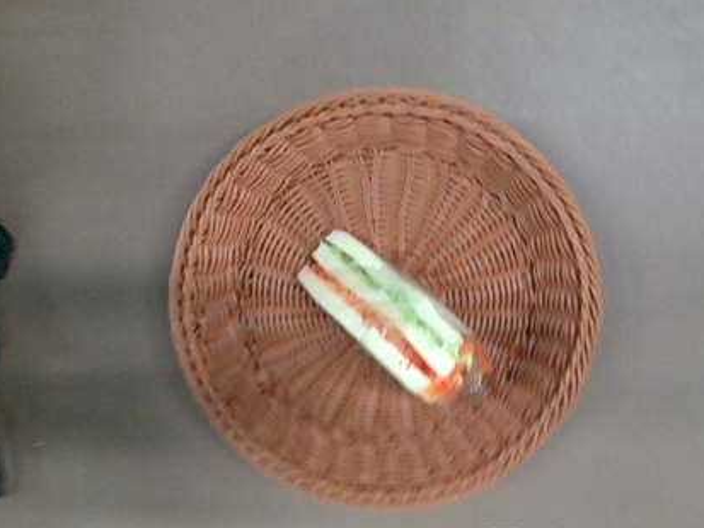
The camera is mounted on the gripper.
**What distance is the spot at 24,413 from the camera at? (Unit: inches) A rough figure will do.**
21

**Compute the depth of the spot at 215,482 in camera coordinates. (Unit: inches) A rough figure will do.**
21

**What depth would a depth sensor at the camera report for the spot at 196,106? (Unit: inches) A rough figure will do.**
19

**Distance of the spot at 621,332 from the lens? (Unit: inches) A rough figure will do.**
20

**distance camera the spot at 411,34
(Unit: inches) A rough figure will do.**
19

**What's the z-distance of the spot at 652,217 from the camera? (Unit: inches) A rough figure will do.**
19

